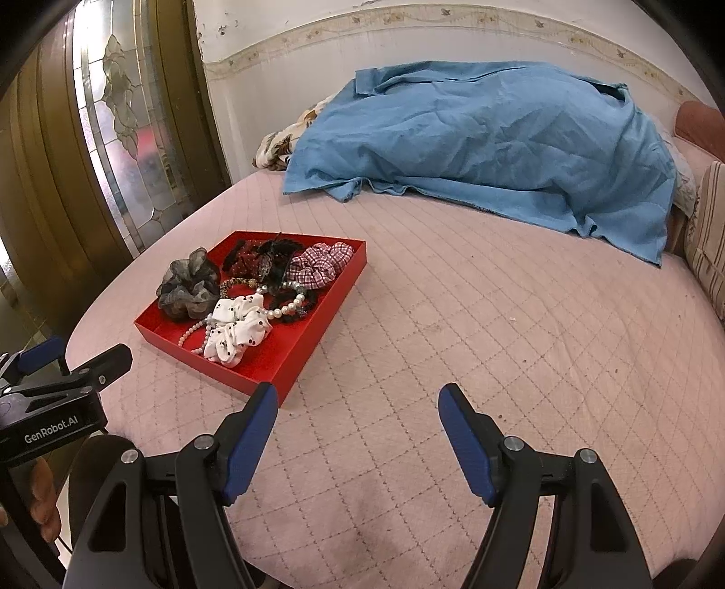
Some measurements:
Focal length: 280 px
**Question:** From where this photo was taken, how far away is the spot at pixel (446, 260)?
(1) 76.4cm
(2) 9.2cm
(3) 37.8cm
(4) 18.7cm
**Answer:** (3)

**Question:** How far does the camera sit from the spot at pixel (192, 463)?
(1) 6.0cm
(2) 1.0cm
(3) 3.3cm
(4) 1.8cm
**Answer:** (1)

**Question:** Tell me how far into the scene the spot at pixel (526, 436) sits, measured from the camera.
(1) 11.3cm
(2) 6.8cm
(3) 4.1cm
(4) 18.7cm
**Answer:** (4)

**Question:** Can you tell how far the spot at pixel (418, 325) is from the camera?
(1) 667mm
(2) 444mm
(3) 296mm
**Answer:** (3)

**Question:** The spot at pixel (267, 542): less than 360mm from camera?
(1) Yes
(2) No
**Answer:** (1)

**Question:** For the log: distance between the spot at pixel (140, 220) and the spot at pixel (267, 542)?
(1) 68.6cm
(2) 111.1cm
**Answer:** (2)

